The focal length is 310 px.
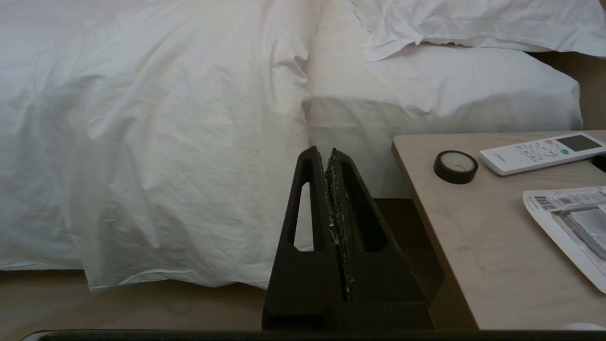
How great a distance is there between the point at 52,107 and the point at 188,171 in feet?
0.768

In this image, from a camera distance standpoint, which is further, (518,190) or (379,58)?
(379,58)

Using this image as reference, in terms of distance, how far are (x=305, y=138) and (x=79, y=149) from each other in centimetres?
33.8

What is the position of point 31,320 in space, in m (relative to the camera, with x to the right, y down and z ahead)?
(-0.676, 0.371, 0.763)

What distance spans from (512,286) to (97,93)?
0.577 metres

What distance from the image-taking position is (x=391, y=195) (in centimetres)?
64.1

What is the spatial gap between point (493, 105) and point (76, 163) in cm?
68.4

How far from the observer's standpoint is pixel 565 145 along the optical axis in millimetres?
471

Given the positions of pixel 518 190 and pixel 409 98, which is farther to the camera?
pixel 409 98

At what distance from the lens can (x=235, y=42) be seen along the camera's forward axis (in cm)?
48.2

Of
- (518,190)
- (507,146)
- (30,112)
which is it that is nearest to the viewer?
(518,190)

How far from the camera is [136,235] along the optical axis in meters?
0.514

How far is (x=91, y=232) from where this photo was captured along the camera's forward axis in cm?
51.3

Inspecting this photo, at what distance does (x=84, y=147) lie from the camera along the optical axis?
45.3cm

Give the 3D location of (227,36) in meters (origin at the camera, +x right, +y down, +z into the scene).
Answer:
(-0.121, -0.215, 0.491)

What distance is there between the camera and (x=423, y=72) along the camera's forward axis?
0.545 m

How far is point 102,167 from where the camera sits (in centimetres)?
45.6
